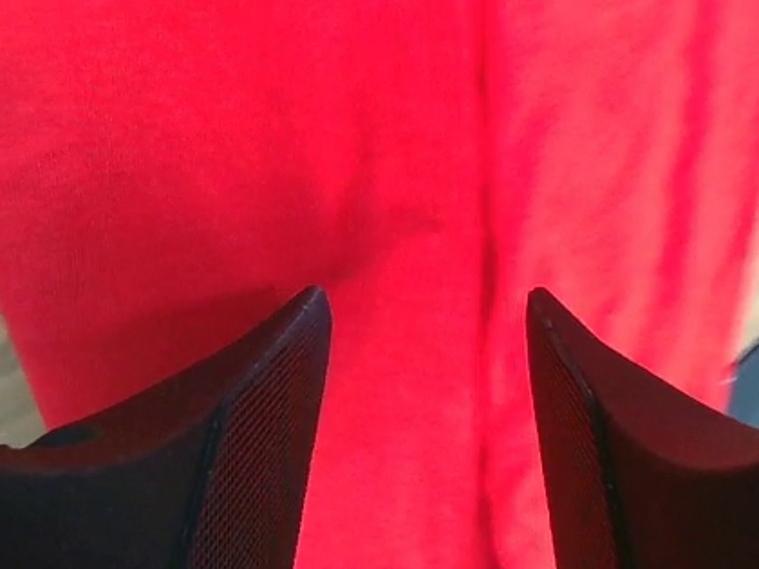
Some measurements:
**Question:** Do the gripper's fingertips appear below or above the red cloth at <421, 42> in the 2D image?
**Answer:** below

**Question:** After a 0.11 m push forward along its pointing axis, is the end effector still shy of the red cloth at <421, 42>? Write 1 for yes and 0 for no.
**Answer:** 0

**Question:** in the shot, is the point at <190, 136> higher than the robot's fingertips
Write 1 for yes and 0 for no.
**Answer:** 1

